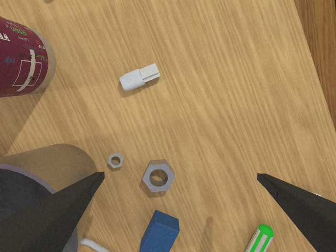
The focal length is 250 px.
From the nut located at (113, 162) to the block located at (160, 233) it is 76 mm.
The distance between the lens and the plug located at (139, 77) is 209 mm.
From the lens, the block located at (160, 233) is about 224 mm away.
Of the surface at (47, 247) and the cup located at (49, 173), the camera is farther from the cup located at (49, 173).
In camera coordinates, the surface at (183, 228) has a depth of 248 mm.
The z-distance from the camera to the nut located at (113, 162) is 231 mm.
